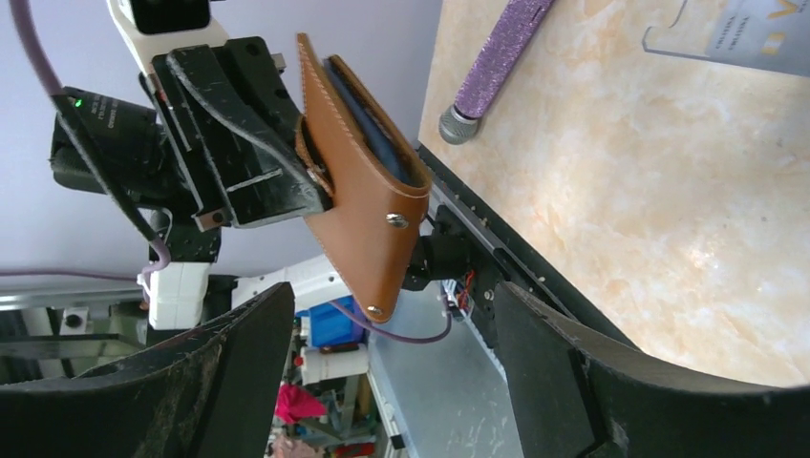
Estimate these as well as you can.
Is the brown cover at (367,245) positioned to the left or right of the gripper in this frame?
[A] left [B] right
A

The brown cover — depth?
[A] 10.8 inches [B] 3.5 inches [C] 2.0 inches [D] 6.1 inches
D

